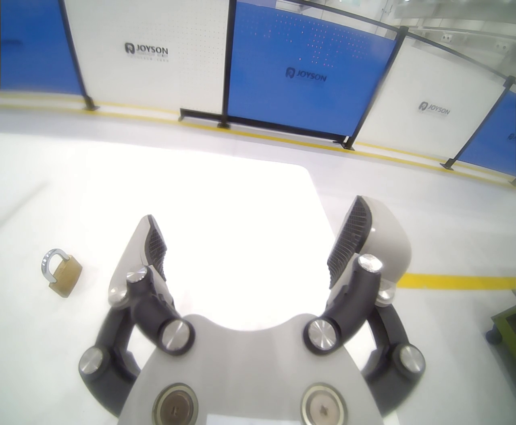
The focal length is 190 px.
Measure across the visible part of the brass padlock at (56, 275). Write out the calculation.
True size: about 4.2 cm
Edge pixels: (49, 287), (69, 255)
Apparent size = sqrt((69 - 49)^2 + (287 - 255)^2) = 38 px
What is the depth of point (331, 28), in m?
1.570
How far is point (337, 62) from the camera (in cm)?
173.0
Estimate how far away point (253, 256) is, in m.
0.325
